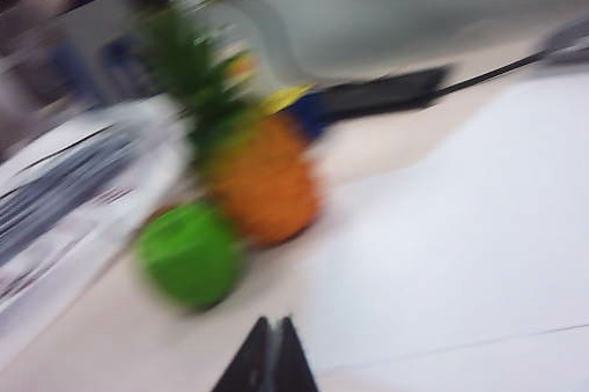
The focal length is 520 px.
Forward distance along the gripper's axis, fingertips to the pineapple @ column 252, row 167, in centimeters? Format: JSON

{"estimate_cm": 27.3}

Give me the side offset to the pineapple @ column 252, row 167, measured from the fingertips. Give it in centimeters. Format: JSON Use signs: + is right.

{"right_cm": -5.2}

